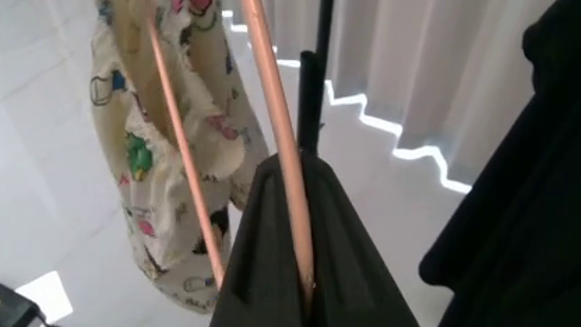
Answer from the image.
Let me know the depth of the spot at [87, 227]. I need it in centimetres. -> 136.6
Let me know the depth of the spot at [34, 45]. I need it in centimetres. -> 202.0
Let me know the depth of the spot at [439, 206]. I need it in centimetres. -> 148.3
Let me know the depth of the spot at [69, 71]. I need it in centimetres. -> 188.9
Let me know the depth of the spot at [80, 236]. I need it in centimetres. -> 134.0
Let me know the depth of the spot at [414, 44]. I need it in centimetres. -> 153.6
